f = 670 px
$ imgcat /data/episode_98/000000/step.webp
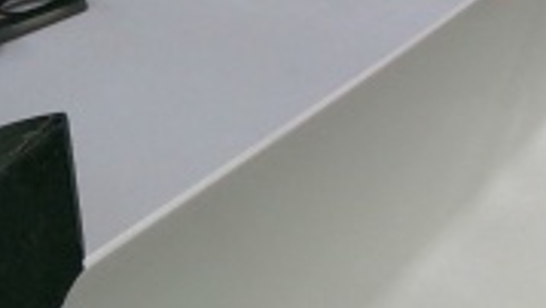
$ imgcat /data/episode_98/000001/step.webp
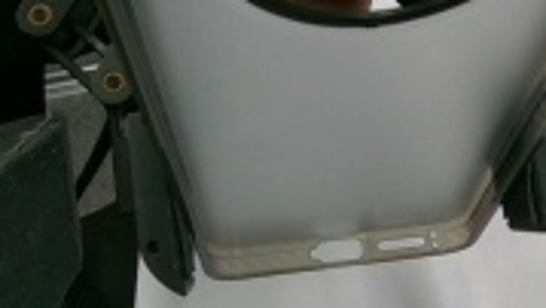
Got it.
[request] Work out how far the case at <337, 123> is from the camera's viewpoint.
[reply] Approximately 13.0 cm.
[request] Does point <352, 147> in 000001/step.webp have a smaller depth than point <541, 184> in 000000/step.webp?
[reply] Yes.
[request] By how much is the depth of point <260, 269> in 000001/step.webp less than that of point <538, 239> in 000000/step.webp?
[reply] 7.6 cm.
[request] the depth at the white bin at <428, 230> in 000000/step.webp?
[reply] Approximately 26.1 cm.
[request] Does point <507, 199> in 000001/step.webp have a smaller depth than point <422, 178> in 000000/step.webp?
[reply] Yes.
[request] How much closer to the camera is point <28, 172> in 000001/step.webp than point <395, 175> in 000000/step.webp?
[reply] 15.2 cm.
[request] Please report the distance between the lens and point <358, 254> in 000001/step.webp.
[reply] Approximately 18.3 cm.
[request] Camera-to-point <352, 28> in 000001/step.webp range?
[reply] Approximately 10.4 cm.
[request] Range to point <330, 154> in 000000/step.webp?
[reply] Approximately 20.3 cm.
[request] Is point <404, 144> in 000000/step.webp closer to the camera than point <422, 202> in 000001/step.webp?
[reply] No.
